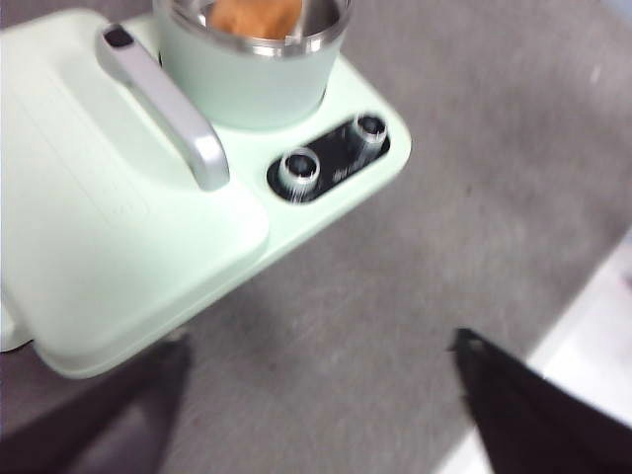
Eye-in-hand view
Q: is the spot at <204, 381> behind the spot at <71, 327> depth-wise
(Y/N)
A: Y.
Q: Distance of the spot at <215, 418> from camera < 20 cm? (Y/N)
A: N.
Q: So how far away from us is the spot at <118, 213> in this picture (cm)? Leave out the unit.
A: 30.1
Q: Which is farther from the spot the photo was taken from, the spot at <557, 435> or the spot at <392, 268>?
A: spot at <392, 268>
Q: what is distance of the spot at <250, 307> to the camera
[cm] Leave out the unit.
A: 37.9
